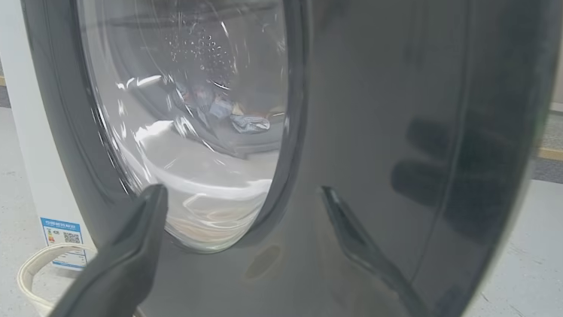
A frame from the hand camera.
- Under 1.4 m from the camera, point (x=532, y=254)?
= yep
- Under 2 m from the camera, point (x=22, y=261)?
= yep
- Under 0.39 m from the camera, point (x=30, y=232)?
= nope
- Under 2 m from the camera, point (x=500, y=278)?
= yep
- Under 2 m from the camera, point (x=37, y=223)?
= yep
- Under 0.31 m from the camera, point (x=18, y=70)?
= nope
